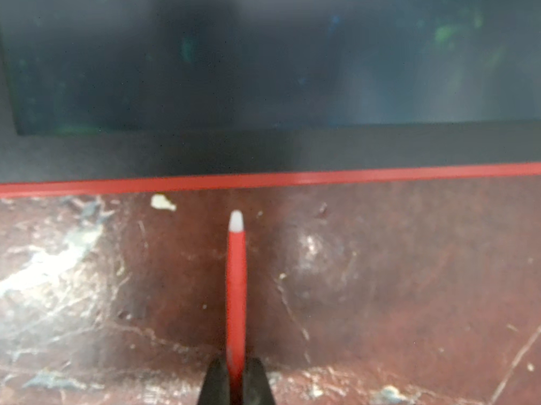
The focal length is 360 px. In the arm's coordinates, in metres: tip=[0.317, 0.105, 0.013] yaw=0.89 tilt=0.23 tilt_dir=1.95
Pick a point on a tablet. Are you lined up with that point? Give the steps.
Tablet: pixel (86, 24)
Going straight down, the gripper lands at: (235, 377)
Offset right in the picture ≈ -0.028 m
Offset up in the picture ≈ 0.081 m
Picture right, in the arm's axes = (cos(yaw), sin(yaw)) = (cos(0.89), sin(0.89)) = (0.629, 0.777)
Picture up, in the arm's axes = (-sin(yaw), cos(yaw)) = (-0.777, 0.629)
Move = offset right × picture right + offset up × picture up = -0.028 × (0.629, 0.777) + 0.081 × (-0.777, 0.629) = (-0.081, 0.029) m
New position = tip + move = (0.317, 0.105) + (-0.081, 0.029) = (0.236, 0.134) m
Length of the move = √((-0.081)² + 0.029²) = 0.086 m
Lined up (within 0.02 m)? 0.086 ≥ 0.02, so no
